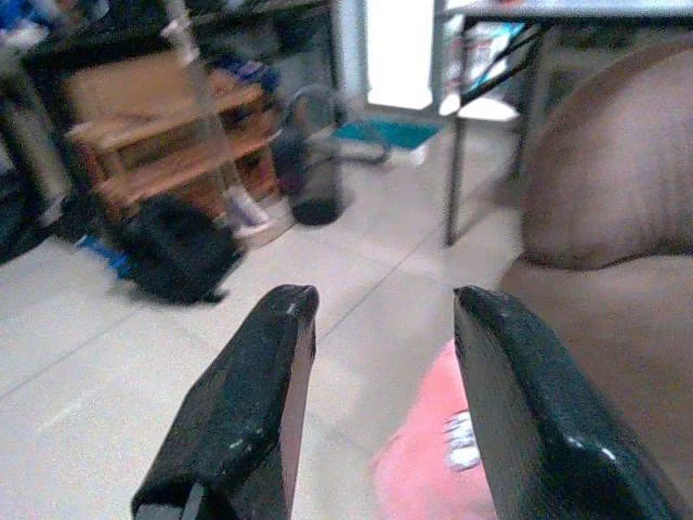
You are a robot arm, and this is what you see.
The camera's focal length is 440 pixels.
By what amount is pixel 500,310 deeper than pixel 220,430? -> 2.4 centimeters
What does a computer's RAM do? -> RAM temporarily holds the data and programs a computer is currently using.
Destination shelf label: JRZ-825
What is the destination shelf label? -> JRZ-825
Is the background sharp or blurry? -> Blurry
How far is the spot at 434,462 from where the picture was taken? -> 62.5 centimeters
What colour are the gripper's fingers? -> The gripper's fingers are black.
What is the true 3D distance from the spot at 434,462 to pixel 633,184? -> 51.9 centimeters
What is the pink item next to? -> The pink item is next to the large brown padded seat.
